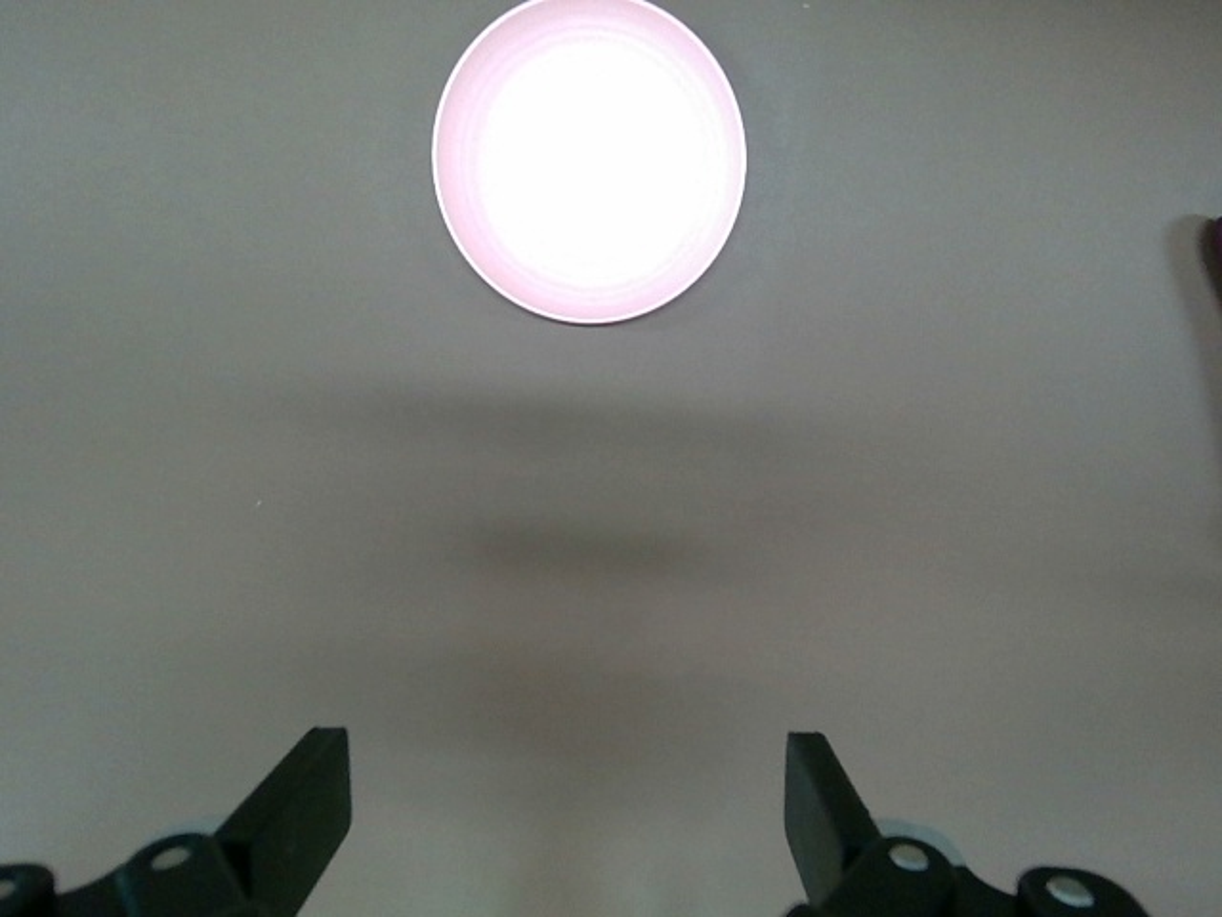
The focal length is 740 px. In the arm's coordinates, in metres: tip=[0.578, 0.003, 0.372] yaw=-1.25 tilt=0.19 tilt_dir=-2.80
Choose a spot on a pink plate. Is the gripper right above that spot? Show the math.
Pink plate: at (592, 144)
Spot straight below the gripper: (599, 408)
Offset right in the image: about -0.001 m
Offset up in the image: about 0.174 m
Image right, in the arm's axes = (cos(yaw), sin(yaw)) = (cos(-1.25), sin(-1.25)) = (0.315, -0.949)
Image up, in the arm's axes = (-sin(yaw), cos(yaw)) = (0.949, 0.315)
Move = offset right * image right + offset up * image up = -0.001 * (0.315, -0.949) + 0.174 * (0.949, 0.315) = (0.165, 0.056) m
Goal = tip + move = (0.578, 0.003) + (0.165, 0.056) = (0.743, 0.059) m
Distance to move = sqrt(0.165^2 + 0.056^2) = 0.174 m
Lined up (within 0.02 m)? 0.174 >= 0.02, so no
